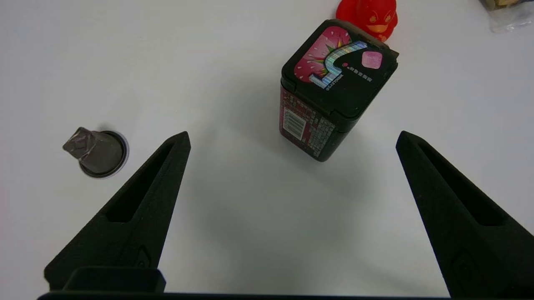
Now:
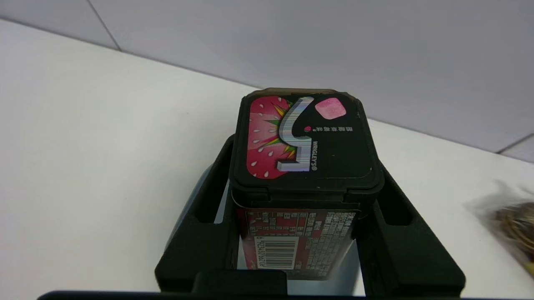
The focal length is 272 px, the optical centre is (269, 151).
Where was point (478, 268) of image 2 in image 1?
out of view
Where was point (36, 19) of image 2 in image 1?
out of view
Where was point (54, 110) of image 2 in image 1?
out of view
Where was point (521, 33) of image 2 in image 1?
out of view
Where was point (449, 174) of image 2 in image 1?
out of view
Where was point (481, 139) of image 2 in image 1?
out of view
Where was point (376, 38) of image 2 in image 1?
out of view
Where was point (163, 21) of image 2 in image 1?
out of view
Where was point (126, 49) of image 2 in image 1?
out of view
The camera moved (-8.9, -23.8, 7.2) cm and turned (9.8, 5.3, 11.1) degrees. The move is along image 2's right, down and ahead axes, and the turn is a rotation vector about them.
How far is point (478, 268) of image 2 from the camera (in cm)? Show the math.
Match in image 1: out of view, so can't triangulate
Estimated depth: about 21.2 cm
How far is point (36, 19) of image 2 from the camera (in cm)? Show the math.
Match in image 1: out of view, so can't triangulate
Estimated depth: about 32.8 cm
